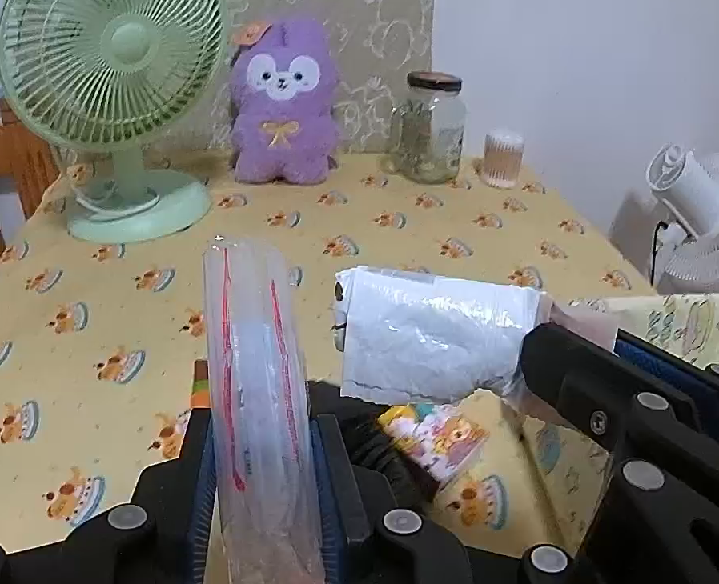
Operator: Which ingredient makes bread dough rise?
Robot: Yeast
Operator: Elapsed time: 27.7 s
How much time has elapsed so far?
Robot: 27.7 seconds
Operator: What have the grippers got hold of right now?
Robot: One gripper holds a clear plastic bag with red stripes, and the other holds a crumpled white packet.
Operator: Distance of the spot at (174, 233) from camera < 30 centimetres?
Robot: No
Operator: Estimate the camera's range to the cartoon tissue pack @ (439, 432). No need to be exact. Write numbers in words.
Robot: Twenty-eight centimetres
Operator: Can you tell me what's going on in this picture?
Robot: Two black grippers hold a clear plastic bag and a white packet over a table with a yellow patterned cloth, with a green fan, a purple plush toy and a glass jar toward the back.
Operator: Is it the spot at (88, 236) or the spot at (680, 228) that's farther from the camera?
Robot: The spot at (680, 228)
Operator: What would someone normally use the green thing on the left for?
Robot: Blowing air to keep cool
